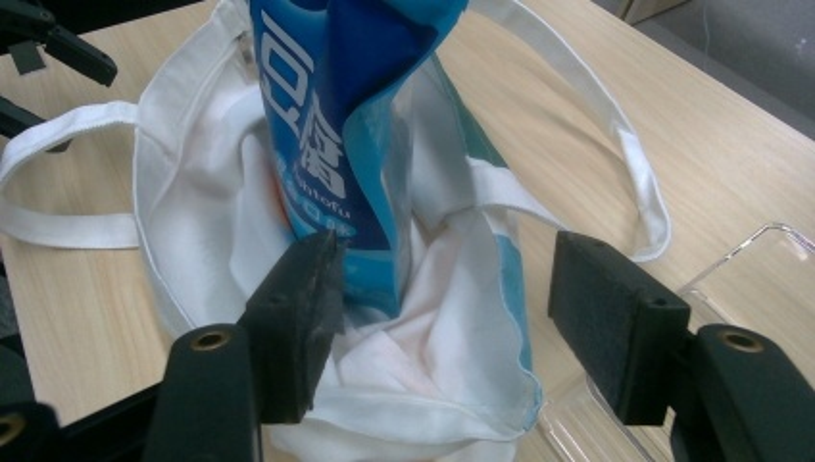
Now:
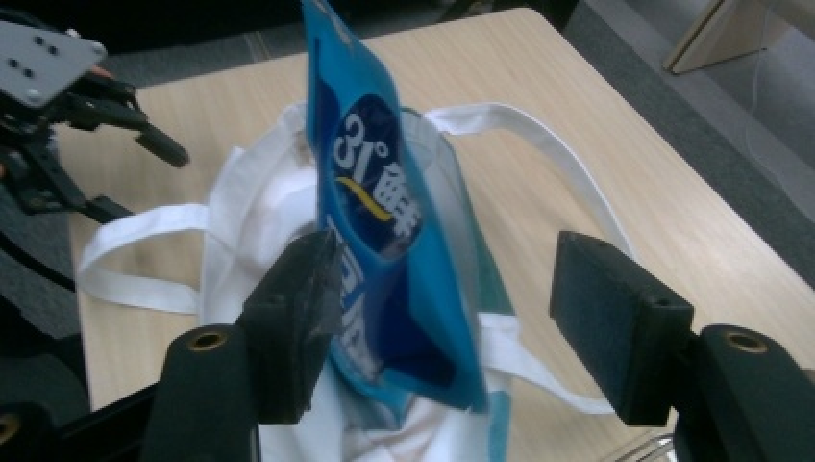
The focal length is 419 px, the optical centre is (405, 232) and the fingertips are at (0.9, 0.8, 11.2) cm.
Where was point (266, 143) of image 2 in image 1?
[201, 43]
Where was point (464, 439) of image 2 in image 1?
[474, 304]
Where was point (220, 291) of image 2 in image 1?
[162, 203]
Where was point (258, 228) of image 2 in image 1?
[206, 143]
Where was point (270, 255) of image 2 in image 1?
[221, 164]
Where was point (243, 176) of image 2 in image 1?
[178, 79]
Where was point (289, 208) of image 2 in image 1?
[236, 112]
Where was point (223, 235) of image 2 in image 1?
[161, 137]
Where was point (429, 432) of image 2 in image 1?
[432, 313]
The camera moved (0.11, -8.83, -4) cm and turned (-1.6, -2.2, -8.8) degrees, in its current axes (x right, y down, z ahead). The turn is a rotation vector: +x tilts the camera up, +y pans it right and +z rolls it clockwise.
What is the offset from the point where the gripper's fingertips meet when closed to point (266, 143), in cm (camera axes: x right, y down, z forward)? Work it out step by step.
Match in image 1: (201, 43)
Lens distortion: small
Without the rotation = (201, 43) rotated by (1.6, 2.2, 8.8) degrees = (250, 4)
Disparity in y = 4 - 143 = -139 px
Pixels from centre = 4 - 232 = -228 px
Depth = (focal length * move down - pixels from centre * move ahead) / disparity = (419 * (-8.83) - (-228) * (-4)) / (-139) = (-3699.77 - 912) / (-139) = -4611.77 / (-139) = 33.2 cm
Right of the camera = (x - centre x) * depth / focal length = (266 - 405) * 33.2 / 419 = -11.0 cm
Down from the camera = (y - centre y) * depth / focal length = (143 - 232) * 33.2 / 419 = -7.1 cm
Offset = (right, down, depth) - fingertips = (-11.0, -7.1, 33.2) - (0.9, 0.8, 11.2) = (-11.9, -7.9, 22.0) cm
Would the fingertips close on that exact spot? no
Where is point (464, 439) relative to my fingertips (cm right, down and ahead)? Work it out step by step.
Match in image 1: (474, 304)
Lens distortion: small
Without the rotation = (474, 304) rotated by (1.6, 2.2, 8.8) degrees = (479, 303)
Disparity in y = 303 - 439 = -136 px
Pixels from centre = 303 - 232 = 71 px
Depth = (focal length * move down - pixels from centre * move ahead) / disparity = (419 * (-8.83) - 71 * (-4)) / (-136) = (-3699.77 - (-284)) / (-136) = -3415.77 / (-136) = 25.1 cm
Right of the camera = (x - centre x) * depth / focal length = (464 - 405) * 25.1 / 419 = 3.5 cm
Down from the camera = (y - centre y) * depth / focal length = (439 - 232) * 25.1 / 419 = 12.4 cm
Offset = (right, down, depth) - fingertips = (3.5, 12.4, 25.1) - (0.9, 0.8, 11.2) = (2.6, 11.6, 13.9) cm
Would the fingertips close on that exact spot? no
